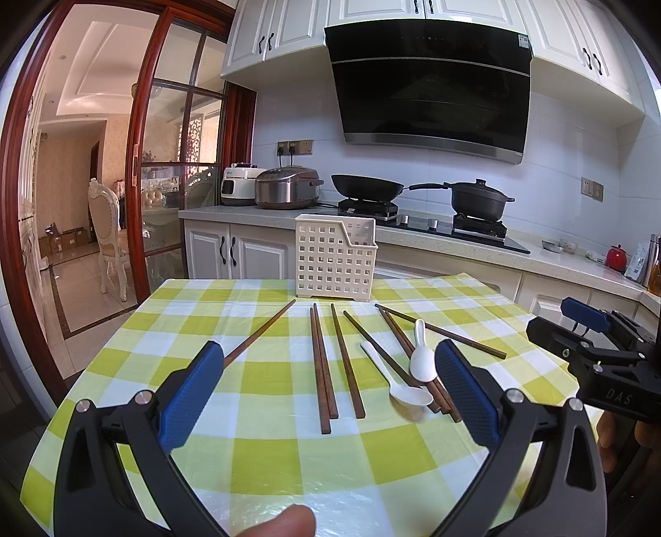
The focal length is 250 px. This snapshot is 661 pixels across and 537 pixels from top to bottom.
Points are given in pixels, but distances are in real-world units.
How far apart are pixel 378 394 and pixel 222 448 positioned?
16.7cm

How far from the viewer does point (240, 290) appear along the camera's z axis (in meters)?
0.488

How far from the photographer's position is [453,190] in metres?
0.860

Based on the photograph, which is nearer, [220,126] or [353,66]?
[353,66]

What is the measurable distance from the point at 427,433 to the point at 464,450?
4.2cm

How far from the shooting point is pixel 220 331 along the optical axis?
0.342m

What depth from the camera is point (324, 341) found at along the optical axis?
13.52 inches

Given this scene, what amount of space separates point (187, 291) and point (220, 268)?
2.360 ft

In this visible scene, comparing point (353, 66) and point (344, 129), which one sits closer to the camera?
point (353, 66)

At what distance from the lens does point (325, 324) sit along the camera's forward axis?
0.386 m

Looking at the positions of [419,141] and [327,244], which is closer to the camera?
[327,244]

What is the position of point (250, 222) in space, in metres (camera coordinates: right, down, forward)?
(-0.311, -0.195, 0.951)

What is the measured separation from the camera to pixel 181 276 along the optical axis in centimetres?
146.3

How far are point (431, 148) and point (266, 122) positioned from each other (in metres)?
1.081

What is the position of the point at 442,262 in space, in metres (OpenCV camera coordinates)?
(0.335, -0.029, 0.702)

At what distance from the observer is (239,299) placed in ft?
1.470

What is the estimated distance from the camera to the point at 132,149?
884mm
